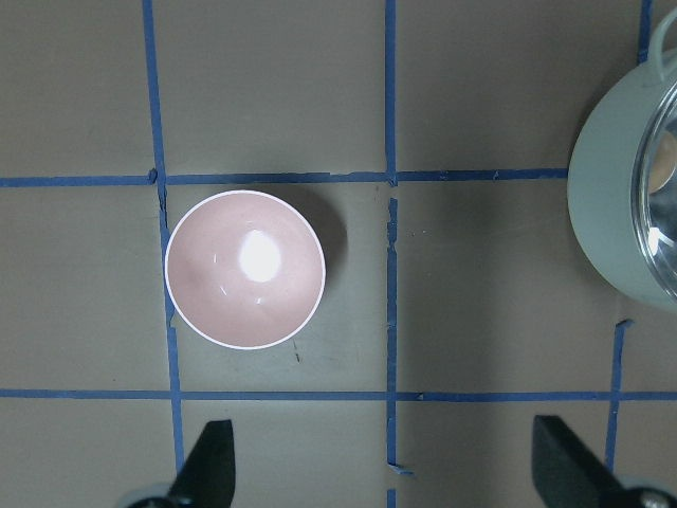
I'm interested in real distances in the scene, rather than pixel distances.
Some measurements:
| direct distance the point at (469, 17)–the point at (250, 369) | 43 cm. |
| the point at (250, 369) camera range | 54 cm. |
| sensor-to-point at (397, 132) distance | 49 cm. |
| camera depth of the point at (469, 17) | 47 cm. |
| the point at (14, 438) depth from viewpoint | 56 cm. |
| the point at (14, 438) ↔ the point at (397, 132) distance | 55 cm. |
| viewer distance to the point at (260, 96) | 49 cm. |
